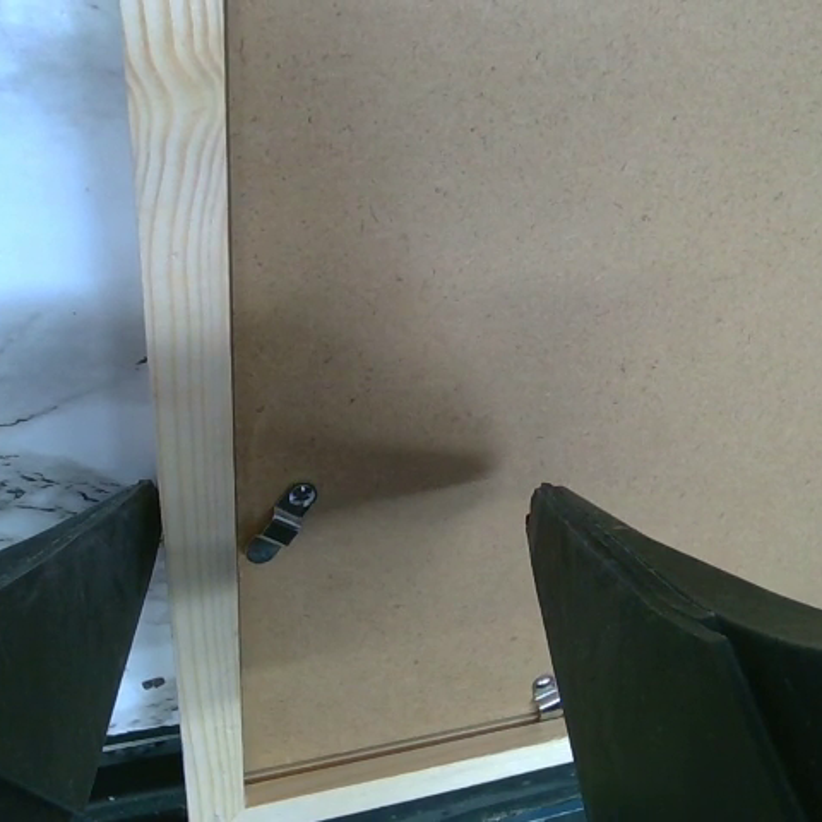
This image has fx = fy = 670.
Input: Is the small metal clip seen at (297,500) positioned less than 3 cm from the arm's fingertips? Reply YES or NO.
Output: YES
